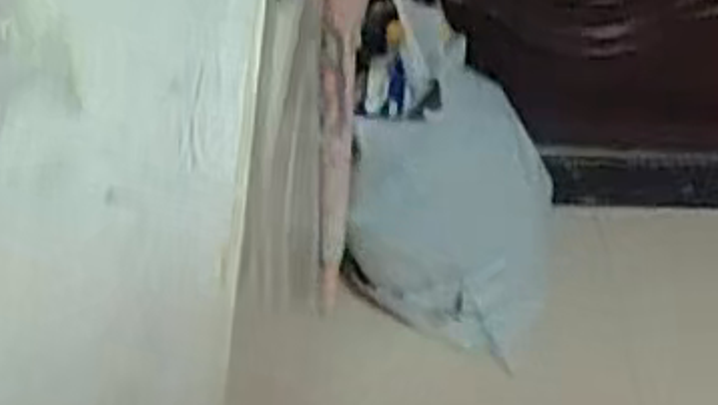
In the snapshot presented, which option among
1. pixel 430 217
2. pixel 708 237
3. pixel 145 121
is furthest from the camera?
pixel 708 237

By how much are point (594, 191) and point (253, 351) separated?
670 millimetres

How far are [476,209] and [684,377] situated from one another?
47.8 cm

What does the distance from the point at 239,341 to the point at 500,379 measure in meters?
0.417

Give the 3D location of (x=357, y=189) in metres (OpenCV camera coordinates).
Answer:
(-0.001, -0.017, 1.527)

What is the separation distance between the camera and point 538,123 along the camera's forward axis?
1.999 m

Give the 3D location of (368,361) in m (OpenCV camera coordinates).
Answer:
(0.013, 0.230, 1.676)

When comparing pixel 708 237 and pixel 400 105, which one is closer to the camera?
pixel 400 105

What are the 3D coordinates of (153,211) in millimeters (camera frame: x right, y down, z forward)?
(-84, 4, 476)

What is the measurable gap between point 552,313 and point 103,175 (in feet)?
4.395

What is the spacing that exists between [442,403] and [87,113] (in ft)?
4.270

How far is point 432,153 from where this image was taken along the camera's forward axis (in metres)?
1.535

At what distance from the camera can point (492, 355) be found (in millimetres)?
1725

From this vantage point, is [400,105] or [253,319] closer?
[400,105]

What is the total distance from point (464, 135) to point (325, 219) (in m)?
0.221

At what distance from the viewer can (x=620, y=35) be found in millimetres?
1854

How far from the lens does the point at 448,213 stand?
1.593m

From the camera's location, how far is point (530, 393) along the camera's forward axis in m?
1.770

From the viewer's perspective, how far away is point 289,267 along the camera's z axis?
1565 mm

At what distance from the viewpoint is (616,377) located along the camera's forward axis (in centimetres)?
179.9

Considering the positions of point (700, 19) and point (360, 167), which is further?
point (700, 19)

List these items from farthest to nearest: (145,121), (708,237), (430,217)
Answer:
(708,237) > (430,217) > (145,121)

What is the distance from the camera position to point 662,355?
1.814 m
